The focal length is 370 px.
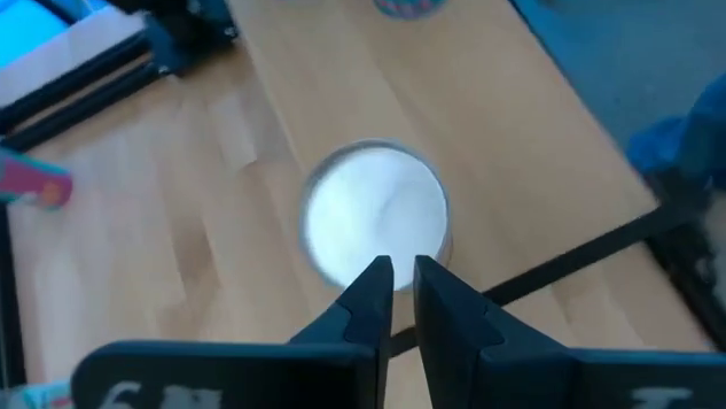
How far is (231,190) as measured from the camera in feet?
1.540

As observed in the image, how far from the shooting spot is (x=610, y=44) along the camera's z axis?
1194 mm

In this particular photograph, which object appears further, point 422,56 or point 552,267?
point 422,56

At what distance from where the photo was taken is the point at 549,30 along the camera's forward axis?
1258 millimetres

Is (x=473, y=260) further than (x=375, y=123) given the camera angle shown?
No

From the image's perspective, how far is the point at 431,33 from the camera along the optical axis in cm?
28.6

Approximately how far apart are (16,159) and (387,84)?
0.492 meters

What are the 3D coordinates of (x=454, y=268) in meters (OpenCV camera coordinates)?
(0.060, 0.041, 0.240)

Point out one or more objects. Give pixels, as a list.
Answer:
- white-topped can [375,215]

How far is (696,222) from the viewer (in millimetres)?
305

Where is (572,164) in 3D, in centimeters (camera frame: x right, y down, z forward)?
(13.6, -2.6, 23.8)

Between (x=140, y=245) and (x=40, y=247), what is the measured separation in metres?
0.168

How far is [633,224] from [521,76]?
126 mm

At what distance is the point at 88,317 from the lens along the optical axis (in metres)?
0.474

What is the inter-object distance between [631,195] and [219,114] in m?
0.468

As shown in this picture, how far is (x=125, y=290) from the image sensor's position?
1.544 ft

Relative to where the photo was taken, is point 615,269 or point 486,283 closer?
point 486,283

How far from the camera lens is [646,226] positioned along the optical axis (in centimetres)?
19.1
